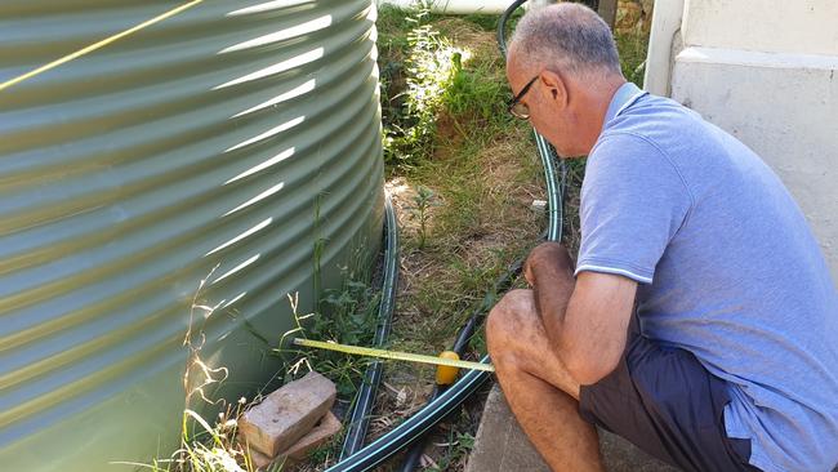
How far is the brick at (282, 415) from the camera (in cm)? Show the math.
Edges: (247, 444), (332, 381)
True span ≈ 31.3 cm
Apparent span = √((332 - 247)² + (444 - 381)²) = 106 px
Focal length ≈ 790 px
Depth = focal length · true span / apparent span = 790 · 31.3 / 106 = 233.3 cm
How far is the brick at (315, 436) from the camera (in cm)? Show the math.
Edges: (290, 460), (337, 417)
True span ≈ 19.1 cm
Apparent span = √((337 - 290)² + (460 - 417)²) = 64 px
Depth = focal length · true span / apparent span = 790 · 19.1 / 64 = 235.8 cm
